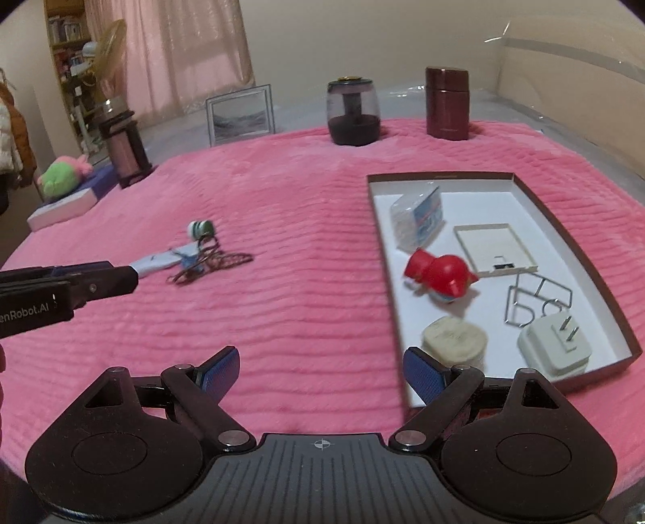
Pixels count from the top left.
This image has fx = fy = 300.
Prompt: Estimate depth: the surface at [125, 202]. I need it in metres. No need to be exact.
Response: 0.64 metres

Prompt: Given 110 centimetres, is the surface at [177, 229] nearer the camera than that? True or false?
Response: true

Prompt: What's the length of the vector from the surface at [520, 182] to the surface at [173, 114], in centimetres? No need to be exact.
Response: 234 centimetres

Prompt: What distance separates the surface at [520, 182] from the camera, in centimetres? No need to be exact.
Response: 38 centimetres

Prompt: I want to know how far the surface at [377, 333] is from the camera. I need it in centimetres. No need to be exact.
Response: 27 centimetres

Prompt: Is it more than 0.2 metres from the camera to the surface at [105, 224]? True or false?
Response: true

